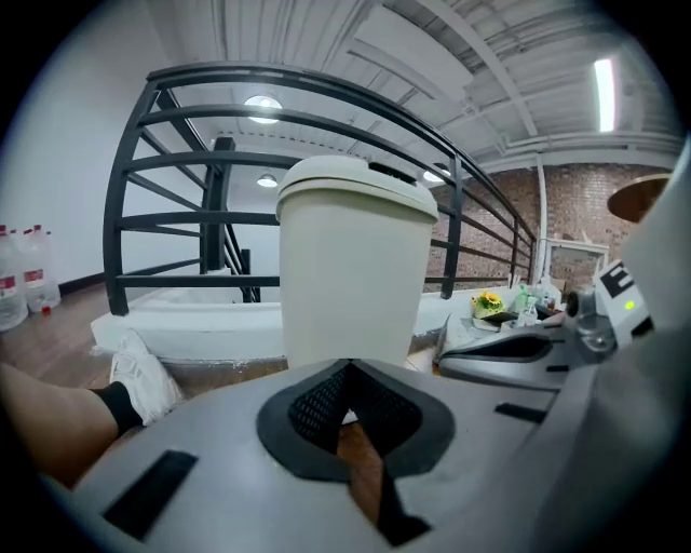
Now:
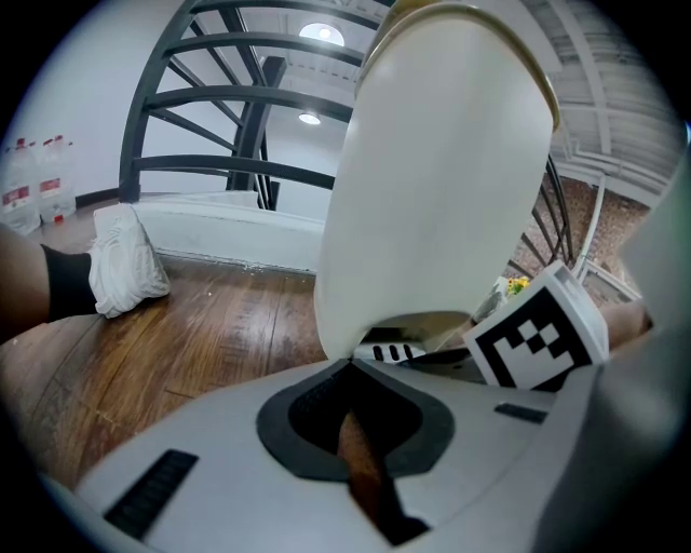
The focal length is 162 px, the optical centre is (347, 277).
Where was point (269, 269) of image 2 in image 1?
[252, 363]
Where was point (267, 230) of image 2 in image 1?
[244, 332]
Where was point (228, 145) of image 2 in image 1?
[194, 234]
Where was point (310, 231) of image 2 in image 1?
[277, 327]
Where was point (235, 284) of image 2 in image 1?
[230, 383]
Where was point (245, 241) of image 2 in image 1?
[229, 345]
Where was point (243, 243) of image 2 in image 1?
[228, 347]
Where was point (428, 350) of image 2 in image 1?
hidden
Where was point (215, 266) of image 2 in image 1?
[210, 368]
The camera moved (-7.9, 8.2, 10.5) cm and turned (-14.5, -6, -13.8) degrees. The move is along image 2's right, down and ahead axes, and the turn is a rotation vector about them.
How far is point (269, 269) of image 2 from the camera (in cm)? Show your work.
Match in image 1: (252, 363)
Lens distortion: too large to triangulate
Depth by eye ~ 33.0 cm
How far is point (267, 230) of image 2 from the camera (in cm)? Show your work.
Match in image 1: (244, 332)
Lens distortion: too large to triangulate
Depth by eye ~ 30.9 cm
